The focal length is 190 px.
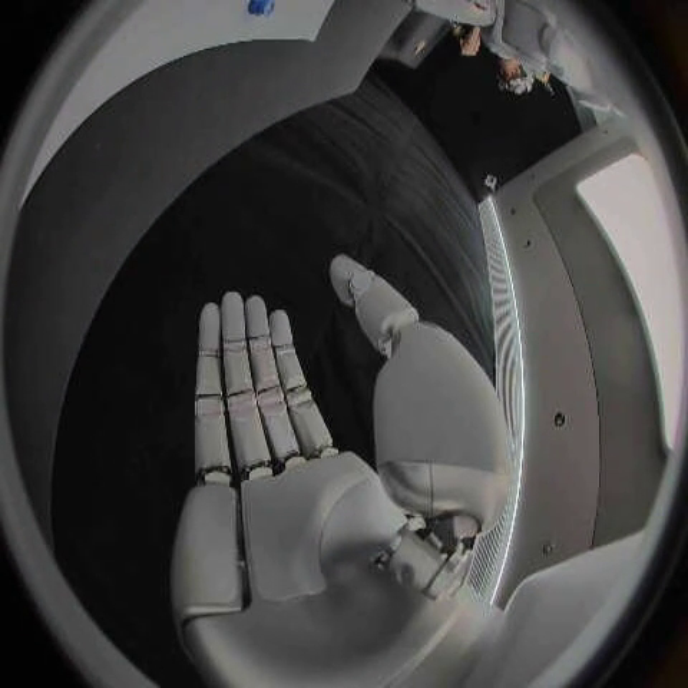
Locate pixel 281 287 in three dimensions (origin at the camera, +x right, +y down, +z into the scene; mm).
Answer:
(-157, -123, 510)

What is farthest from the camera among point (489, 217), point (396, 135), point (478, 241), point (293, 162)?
point (489, 217)

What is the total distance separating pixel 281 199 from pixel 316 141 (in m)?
0.395

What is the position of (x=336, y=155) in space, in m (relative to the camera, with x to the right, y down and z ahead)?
(-0.012, -0.699, 0.740)

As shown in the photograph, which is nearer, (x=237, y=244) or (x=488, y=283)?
(x=237, y=244)

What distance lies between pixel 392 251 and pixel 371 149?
601mm

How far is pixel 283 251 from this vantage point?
1.747ft

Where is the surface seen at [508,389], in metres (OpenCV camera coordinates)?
(1.275, 0.278, 1.111)

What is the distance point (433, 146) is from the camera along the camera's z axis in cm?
159.1

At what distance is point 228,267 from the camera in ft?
1.451

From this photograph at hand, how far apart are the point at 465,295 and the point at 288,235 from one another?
1103 millimetres

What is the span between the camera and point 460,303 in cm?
102.1

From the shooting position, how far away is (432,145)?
157.9 centimetres

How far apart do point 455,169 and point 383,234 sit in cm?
217.6

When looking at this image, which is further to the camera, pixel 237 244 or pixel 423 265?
pixel 423 265

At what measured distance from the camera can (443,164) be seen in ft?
5.202

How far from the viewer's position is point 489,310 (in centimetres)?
133.0

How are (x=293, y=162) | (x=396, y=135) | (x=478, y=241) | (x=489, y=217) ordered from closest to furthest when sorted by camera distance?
(x=293, y=162) < (x=396, y=135) < (x=478, y=241) < (x=489, y=217)

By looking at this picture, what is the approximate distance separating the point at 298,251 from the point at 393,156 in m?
0.989

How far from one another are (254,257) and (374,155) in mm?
899

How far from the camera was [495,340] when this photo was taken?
50.12 inches

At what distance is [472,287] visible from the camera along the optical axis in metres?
1.182
